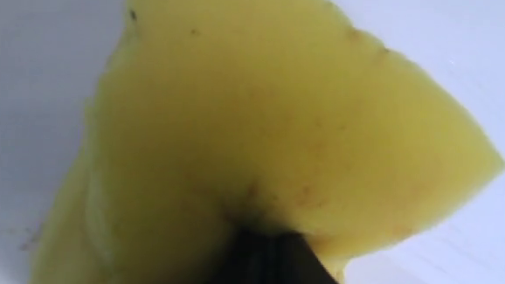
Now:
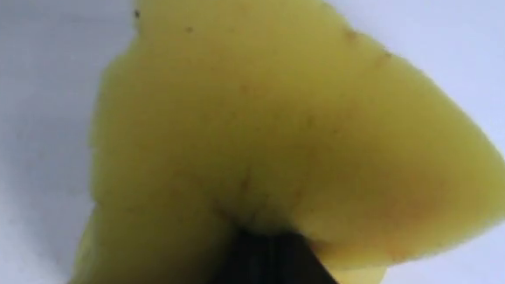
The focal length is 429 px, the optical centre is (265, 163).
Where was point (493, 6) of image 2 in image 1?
out of view
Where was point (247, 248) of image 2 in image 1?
on the gripper
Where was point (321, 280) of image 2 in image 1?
on the gripper
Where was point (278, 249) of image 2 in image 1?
on the gripper
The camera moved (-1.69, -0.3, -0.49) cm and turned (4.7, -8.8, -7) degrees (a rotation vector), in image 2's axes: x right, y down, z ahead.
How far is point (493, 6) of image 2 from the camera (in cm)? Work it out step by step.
In image 1: out of view, so can't triangulate
Depth by eye ~ 15.4 cm
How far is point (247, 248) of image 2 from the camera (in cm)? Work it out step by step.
In image 1: it moves with the camera, so can't triangulate
Depth by eye ~ 10.3 cm
